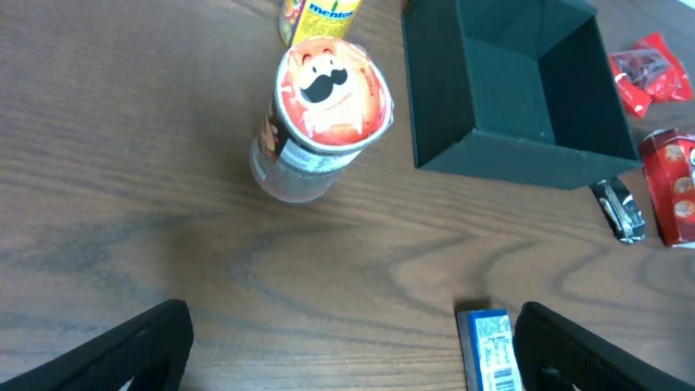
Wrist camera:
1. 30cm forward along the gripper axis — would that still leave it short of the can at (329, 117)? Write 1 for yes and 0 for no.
0
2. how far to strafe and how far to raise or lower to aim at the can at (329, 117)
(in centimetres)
1.1 to the left and 2.4 up
